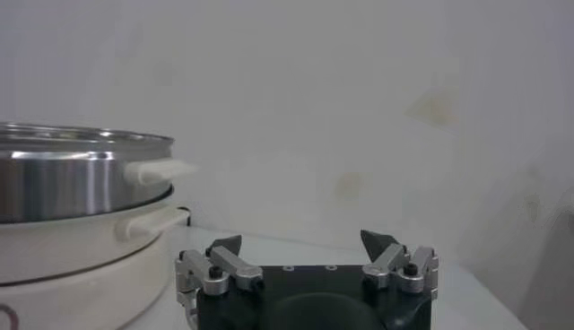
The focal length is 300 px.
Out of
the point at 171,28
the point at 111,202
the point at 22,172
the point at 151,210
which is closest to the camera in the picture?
the point at 22,172

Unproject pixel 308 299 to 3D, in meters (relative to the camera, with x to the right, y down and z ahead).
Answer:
(0.009, 0.060, 0.137)

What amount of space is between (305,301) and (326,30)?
600 mm

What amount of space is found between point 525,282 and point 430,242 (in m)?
0.207

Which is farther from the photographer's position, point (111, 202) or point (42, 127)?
point (42, 127)

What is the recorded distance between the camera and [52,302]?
0.281m

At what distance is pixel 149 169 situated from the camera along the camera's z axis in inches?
12.63

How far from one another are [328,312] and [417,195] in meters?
0.562

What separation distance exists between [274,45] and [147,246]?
0.474m

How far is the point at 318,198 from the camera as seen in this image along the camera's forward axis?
659 mm

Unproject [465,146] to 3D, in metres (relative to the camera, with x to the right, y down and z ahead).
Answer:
(0.363, -0.049, 0.603)

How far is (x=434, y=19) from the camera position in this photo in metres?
0.584

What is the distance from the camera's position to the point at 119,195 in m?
0.315

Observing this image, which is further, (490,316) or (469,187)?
(469,187)

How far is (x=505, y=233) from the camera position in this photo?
61.0 cm

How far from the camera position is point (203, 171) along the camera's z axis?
69.0cm

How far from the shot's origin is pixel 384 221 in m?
0.644

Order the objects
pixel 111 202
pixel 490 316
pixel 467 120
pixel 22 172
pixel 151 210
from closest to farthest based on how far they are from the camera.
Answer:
pixel 22 172 → pixel 111 202 → pixel 151 210 → pixel 490 316 → pixel 467 120

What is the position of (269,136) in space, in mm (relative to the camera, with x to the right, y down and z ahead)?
(-44, -75, 660)

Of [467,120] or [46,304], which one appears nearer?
[46,304]

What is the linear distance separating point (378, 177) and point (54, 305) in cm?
55.9

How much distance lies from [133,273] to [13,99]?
0.710 metres

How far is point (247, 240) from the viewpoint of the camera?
652 millimetres
